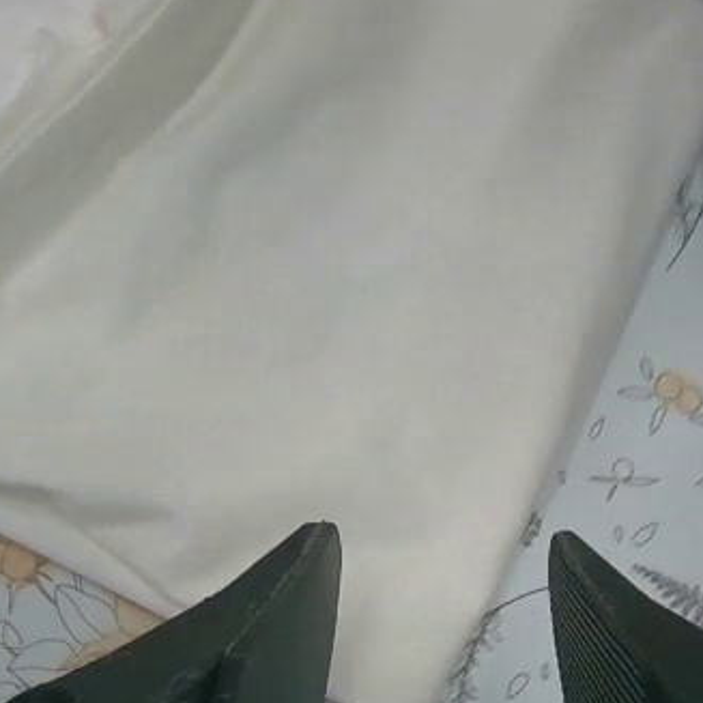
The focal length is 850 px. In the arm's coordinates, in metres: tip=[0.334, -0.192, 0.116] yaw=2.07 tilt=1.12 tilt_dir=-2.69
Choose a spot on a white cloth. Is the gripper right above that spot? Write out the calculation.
White cloth: at (293, 254)
Where the gripper would land: (407, 587)
Gap right in the picture ~ -0.037 m
Gap up in the picture ~ 0.103 m
Picture right, in the arm's axes = (cos(yaw), sin(yaw)) = (cos(2.07), sin(2.07)) = (-0.479, 0.878)
Picture up, in the arm's axes = (-sin(yaw), cos(yaw)) = (-0.878, -0.479)
Move = gap right * picture right + gap up * picture up = -0.037 * (-0.479, 0.878) + 0.103 * (-0.878, -0.479) = (-0.073, -0.082) m
New position = tip + move = (0.334, -0.192) + (-0.073, -0.082) = (0.261, -0.274) m
Length of the move = sqrt((-0.073)**2 + (-0.082)**2) = 0.110 m
Lined up (within 0.02 m)? 0.110 >= 0.02, so no
